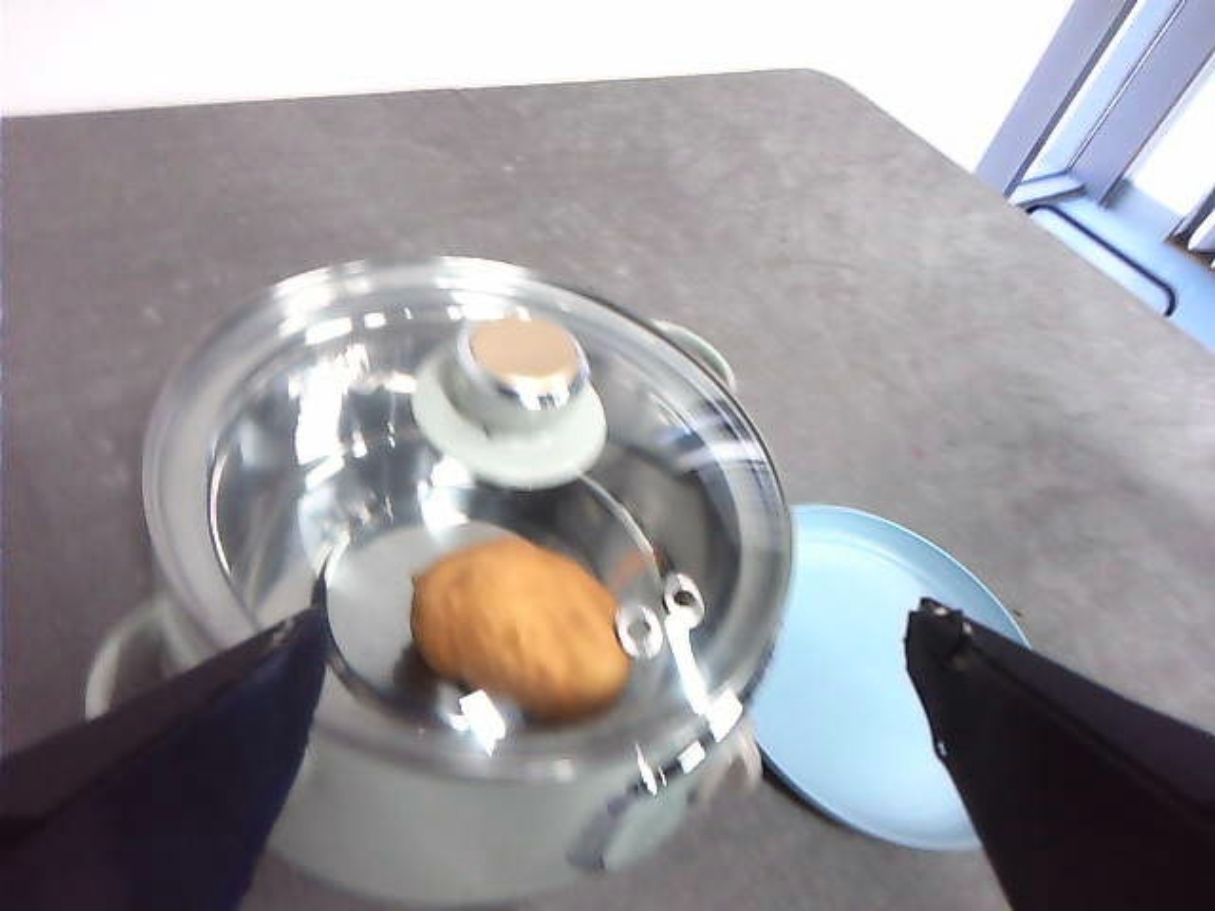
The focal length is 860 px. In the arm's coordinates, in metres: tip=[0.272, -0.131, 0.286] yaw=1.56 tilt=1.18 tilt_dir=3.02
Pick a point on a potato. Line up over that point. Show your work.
Potato: at (523, 623)
Where the gripper would land: below the image
Gap right in the image ≈ 0.001 m
Gap up in the image ≈ 0.113 m
Image right, in the arm's axes = (cos(yaw), sin(yaw)) = (cos(1.56), sin(1.56)) = (0.011, 1.000)
Image up, in the arm's axes = (-sin(yaw), cos(yaw)) = (-1.000, 0.011)
Move = gap right × image right + gap up × image up = 0.001 × (0.011, 1.000) + 0.113 × (-1.000, 0.011) = (-0.113, 0.002) m
Goal = tip + move = (0.272, -0.131) + (-0.113, 0.002) = (0.159, -0.129) m
Distance to move = √((-0.113)² + 0.002²) = 0.113 m
Lined up before the move (within 0.02 m)? 0.113 ≥ 0.02, so no
